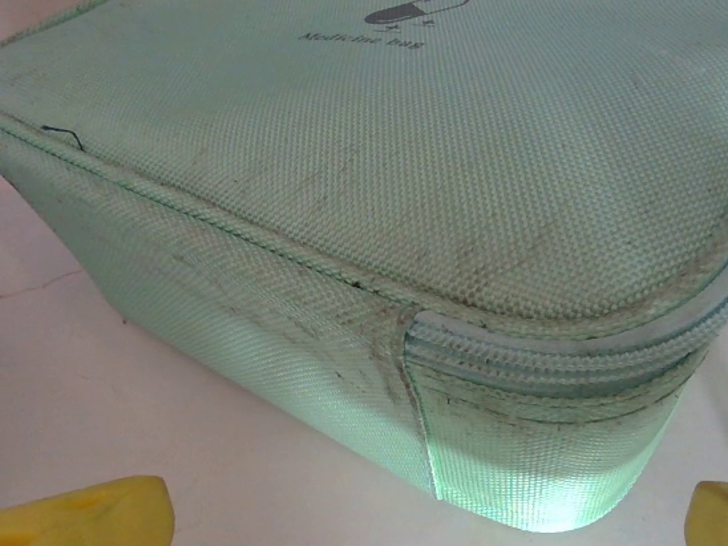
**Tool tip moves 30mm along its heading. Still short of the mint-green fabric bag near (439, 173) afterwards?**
Yes.

